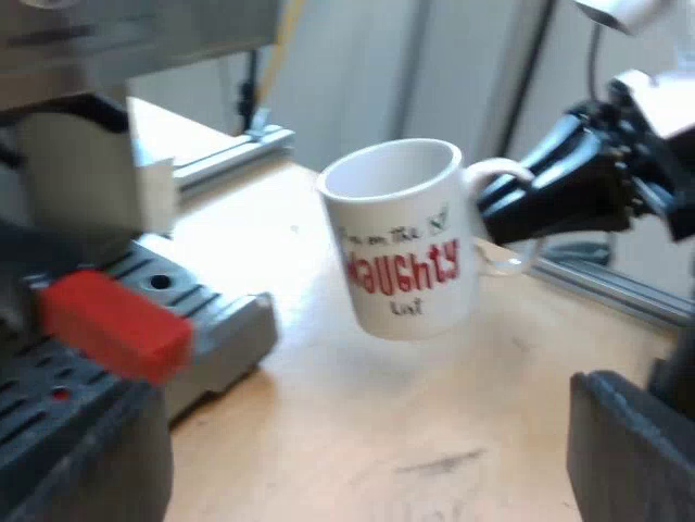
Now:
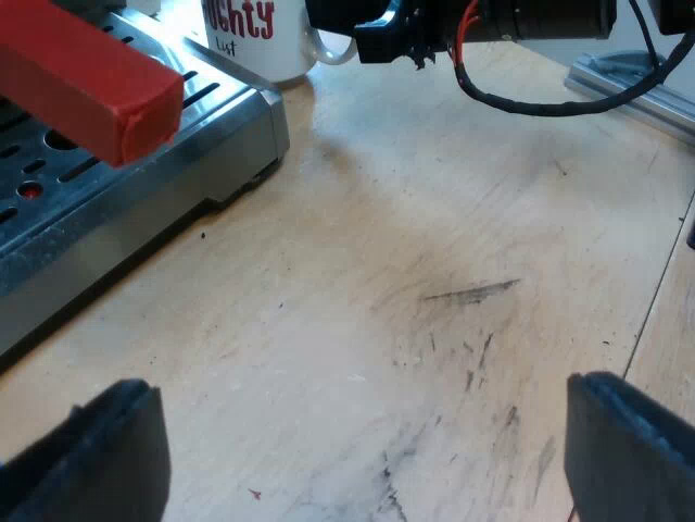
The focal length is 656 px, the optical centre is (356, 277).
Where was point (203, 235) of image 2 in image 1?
[202, 423]
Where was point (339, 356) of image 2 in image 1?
out of view
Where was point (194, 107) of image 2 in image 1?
[200, 313]
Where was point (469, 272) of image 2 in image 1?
[440, 444]
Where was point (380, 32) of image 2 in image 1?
moved
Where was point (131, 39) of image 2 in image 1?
[149, 261]
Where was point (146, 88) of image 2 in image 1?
[161, 336]
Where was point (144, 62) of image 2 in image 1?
[163, 318]
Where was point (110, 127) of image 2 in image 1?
[136, 365]
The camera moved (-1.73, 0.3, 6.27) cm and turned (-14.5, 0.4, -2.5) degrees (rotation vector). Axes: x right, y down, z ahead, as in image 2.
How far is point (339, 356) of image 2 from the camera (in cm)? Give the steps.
In image 1: out of view, so can't triangulate
Depth ≈ 33.5 cm
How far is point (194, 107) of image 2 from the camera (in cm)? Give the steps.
In image 1: (200, 313)
Lens distortion: small
Corrected for the turn = (200, 313) rotated by (14.5, -0.4, 2.5) degrees = (194, 138)
Shift in y = 138 − 107 = 31 px
Pixels from centre = 138 − 277 = -139 px
Depth = (focal length × move down − pixels from centre × move ahead) ÷ shift = (656 × 0.3 − (-139) × 6.27) ÷ 31 = (196.8 − (-871.53)) ÷ 31 = 1068.33 ÷ 31 = 34.5 cm
